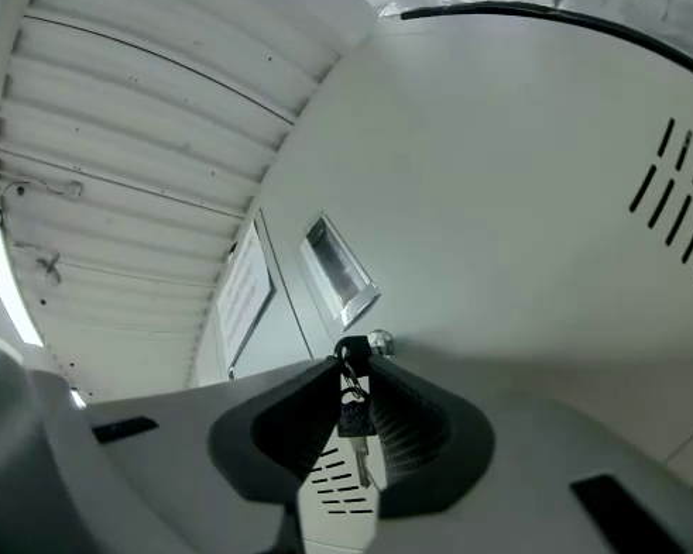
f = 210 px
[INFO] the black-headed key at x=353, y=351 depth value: 117 mm
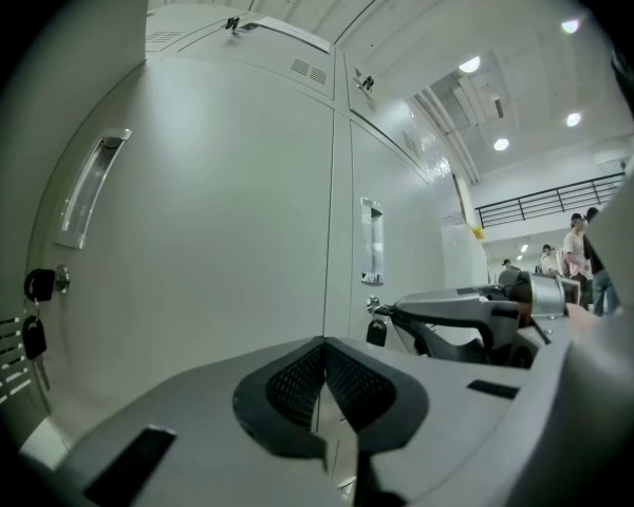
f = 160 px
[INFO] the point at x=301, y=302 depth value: 131 mm
